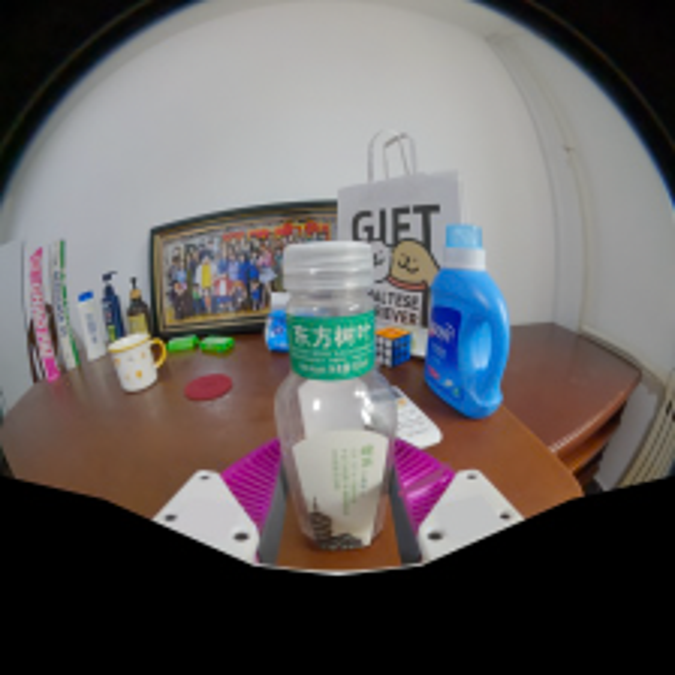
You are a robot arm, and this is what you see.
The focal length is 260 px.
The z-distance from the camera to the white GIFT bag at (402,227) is 17.3 inches.
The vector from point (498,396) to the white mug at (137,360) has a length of 22.4 inches.
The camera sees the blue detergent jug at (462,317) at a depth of 11.7 inches.
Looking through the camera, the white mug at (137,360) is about 14.3 inches away.
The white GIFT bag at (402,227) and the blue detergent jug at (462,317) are 9.0 inches apart.
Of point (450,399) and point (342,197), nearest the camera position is point (450,399).
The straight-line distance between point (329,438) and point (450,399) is 10.5 inches.
